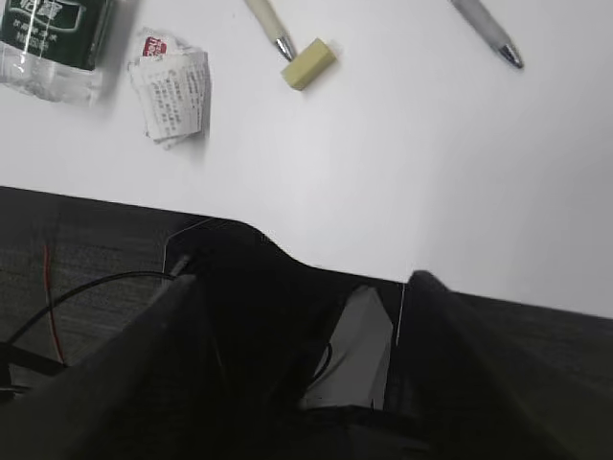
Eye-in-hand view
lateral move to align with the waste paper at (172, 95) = Left 78mm.
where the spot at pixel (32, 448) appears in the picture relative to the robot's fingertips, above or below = Below.
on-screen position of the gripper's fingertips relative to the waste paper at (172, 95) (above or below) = Below.
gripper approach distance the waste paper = 203mm.
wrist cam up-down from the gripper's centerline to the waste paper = Up 18mm.
